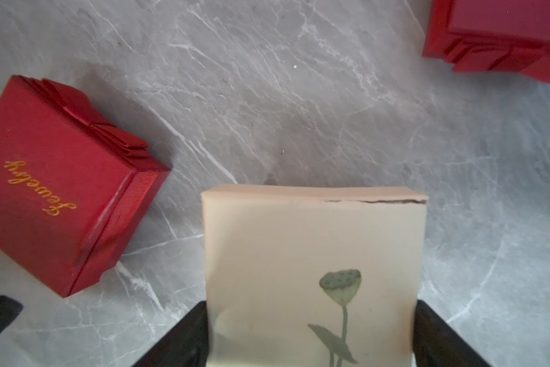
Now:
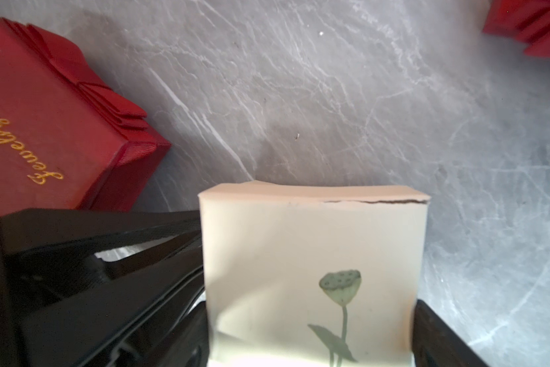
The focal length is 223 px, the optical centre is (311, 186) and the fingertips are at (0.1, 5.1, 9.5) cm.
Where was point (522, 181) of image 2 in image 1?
[471, 171]
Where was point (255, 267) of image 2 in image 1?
[255, 266]
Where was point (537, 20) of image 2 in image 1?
[455, 47]
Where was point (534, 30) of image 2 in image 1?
[455, 54]
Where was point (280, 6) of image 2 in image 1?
[259, 48]
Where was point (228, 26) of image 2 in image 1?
[216, 66]
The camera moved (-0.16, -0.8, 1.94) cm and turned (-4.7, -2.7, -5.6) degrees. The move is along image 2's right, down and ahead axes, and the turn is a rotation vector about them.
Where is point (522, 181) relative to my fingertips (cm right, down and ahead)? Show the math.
In image 1: (471, 171)
Lens distortion: small
With the camera's turn undone = (471, 171) rotated by (4.7, 2.7, 5.6) degrees = (490, 169)
Disparity in x = 490 - 522 = -32 px
Pixels from centre = 490 - 311 = 179 px
Depth = (focal length * move right - pixels from centre * move ahead) / disparity = (223 * (-0.16) - 179 * 1.94) / (-32) = (-35.68 - 347.26) / (-32) = -382.94 / (-32) = 12.0 cm
Right of the camera = (x - centre x) * depth / focal length = (522 - 311) * 12.0 / 223 = 11.4 cm
Down from the camera = (y - centre y) * depth / focal length = (181 - 186) * 12.0 / 223 = -0.3 cm
From the fingertips = (right, down, depth) - fingertips = (11.4, -0.3, 12.0) - (0.1, 5.1, 9.5) = (11.3, -5.4, 2.5) cm
Between the fingers? no
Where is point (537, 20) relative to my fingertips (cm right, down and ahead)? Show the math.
In image 1: (455, 47)
Lens distortion: small
With the camera's turn undone = (455, 47) rotated by (4.7, 2.7, 5.6) degrees = (494, 32)
Disparity in x = 494 - 537 = -43 px
Pixels from centre = 494 - 311 = 183 px
Depth = (focal length * move right - pixels from centre * move ahead) / disparity = (223 * (-0.16) - 183 * 1.94) / (-43) = (-35.68 - 355.02) / (-43) = -390.7 / (-43) = 9.1 cm
Right of the camera ~ 9.3 cm
Down from the camera ~ -6.3 cm
From the fingertips = (right, down, depth) - fingertips = (9.3, -6.3, 9.1) - (0.1, 5.1, 9.5) = (9.2, -11.4, -0.4) cm
Between the fingers? no
